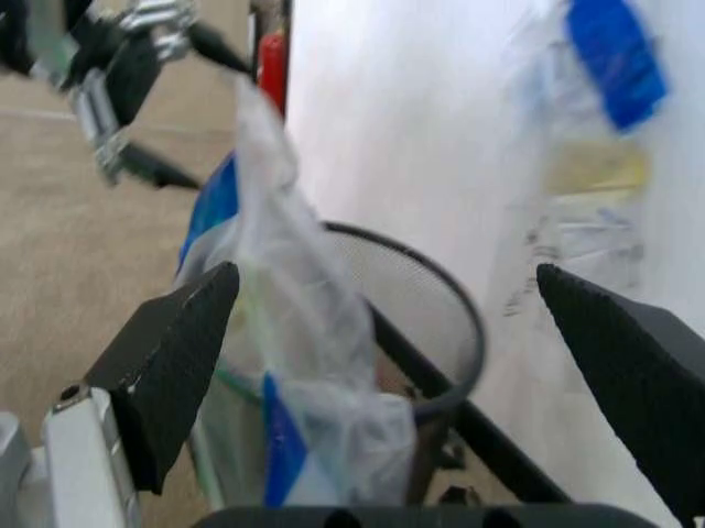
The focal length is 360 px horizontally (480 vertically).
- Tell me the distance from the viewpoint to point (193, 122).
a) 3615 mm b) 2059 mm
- b
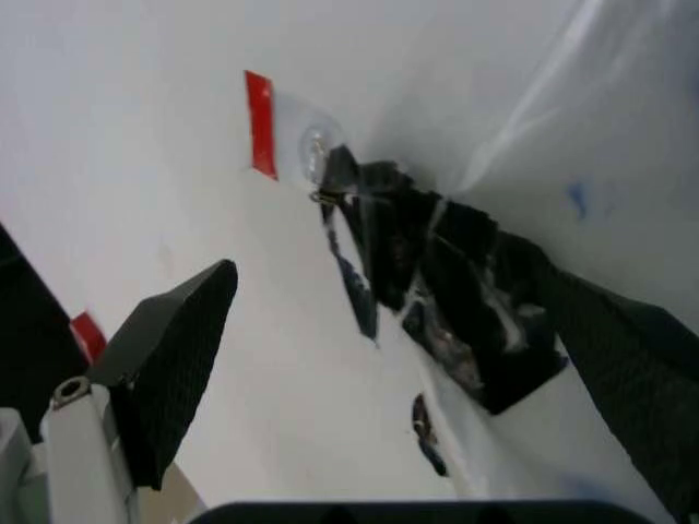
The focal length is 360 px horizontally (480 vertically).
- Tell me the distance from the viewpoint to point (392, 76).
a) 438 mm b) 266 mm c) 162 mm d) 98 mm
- c
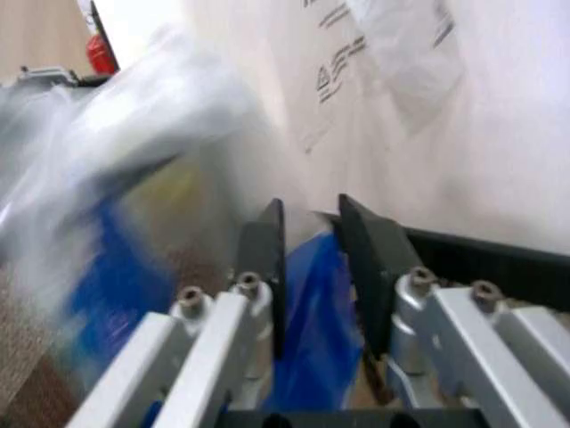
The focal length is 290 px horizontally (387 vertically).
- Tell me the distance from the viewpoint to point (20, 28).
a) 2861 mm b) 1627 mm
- b
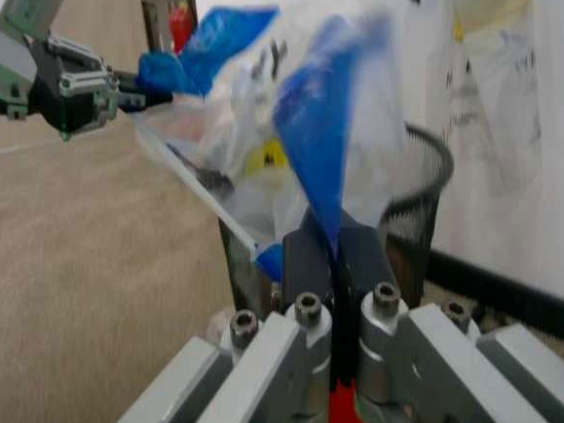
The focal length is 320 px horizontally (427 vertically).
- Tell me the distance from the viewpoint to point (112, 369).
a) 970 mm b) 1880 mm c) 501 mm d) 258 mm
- c
